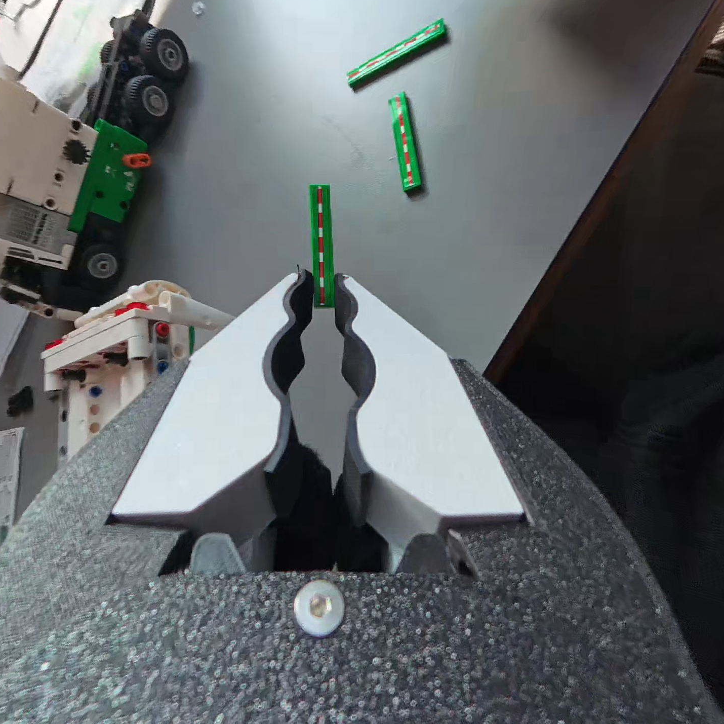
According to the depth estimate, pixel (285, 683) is 4.7 centimetres from the camera.
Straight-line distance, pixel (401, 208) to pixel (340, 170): 4.1 centimetres.
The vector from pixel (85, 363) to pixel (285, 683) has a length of 17.5 centimetres.
